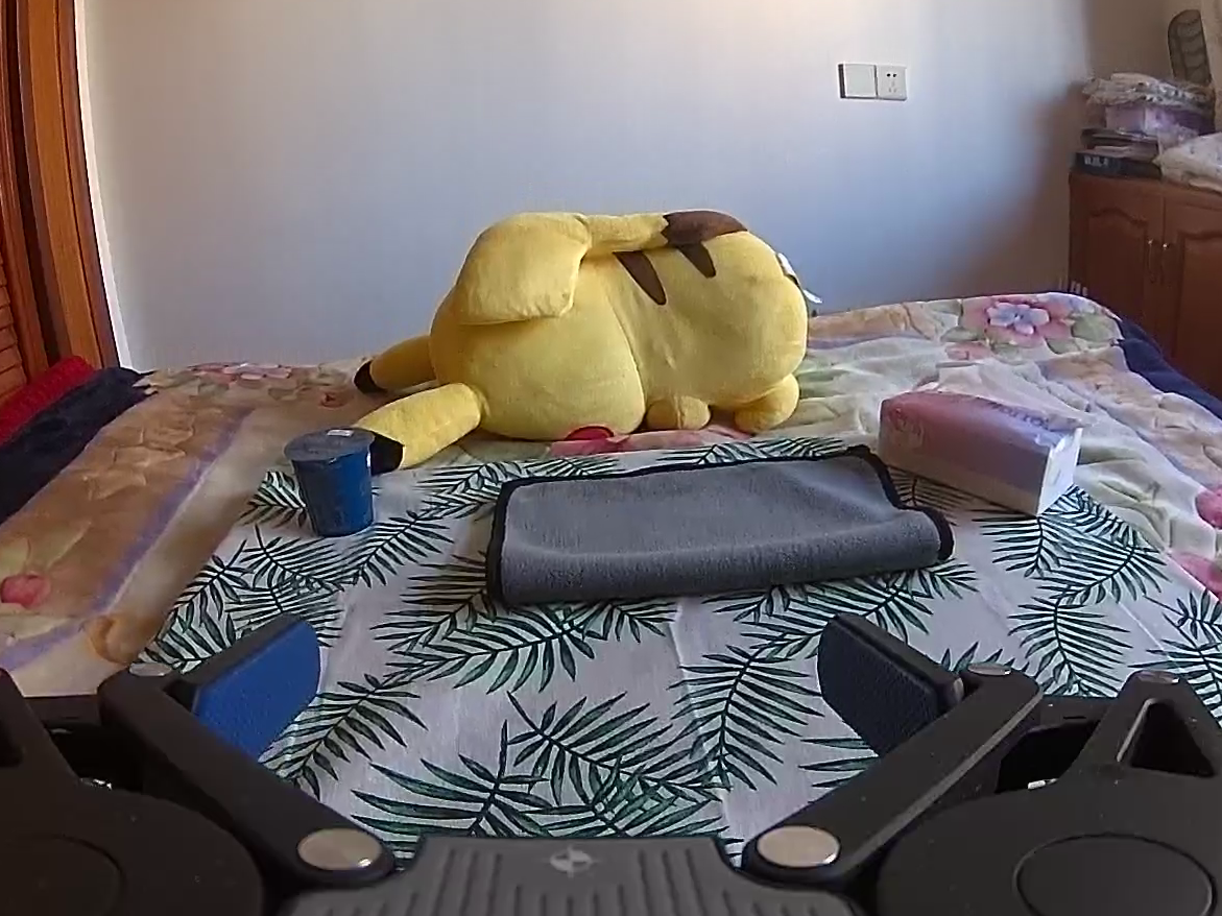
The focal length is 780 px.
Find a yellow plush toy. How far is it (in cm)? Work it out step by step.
Location: (620, 342)
Edges: (570, 212), (592, 436)
Size in pixels = √((592 - 570)² + (436 - 212)²) = 225 px
True size ≈ 22.4 cm
Distance from the camera = focal length · true size / size in pixels = 780 · 22.4 / 225 = 77.7 cm
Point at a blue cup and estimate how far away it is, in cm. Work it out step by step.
Location: (330, 481)
Edges: (329, 430), (329, 535)
Size in pixels = 535 - 430 = 105 px
True size ≈ 7.9 cm
Distance from the camera = focal length · true size / size in pixels = 780 · 7.9 / 105 = 58.7 cm
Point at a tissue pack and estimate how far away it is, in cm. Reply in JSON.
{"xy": [980, 451], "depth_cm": 53.3}
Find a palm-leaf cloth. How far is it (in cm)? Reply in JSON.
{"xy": [567, 688], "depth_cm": 38.5}
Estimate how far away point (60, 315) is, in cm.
81.2
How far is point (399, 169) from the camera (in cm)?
166.4
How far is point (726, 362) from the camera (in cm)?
75.7
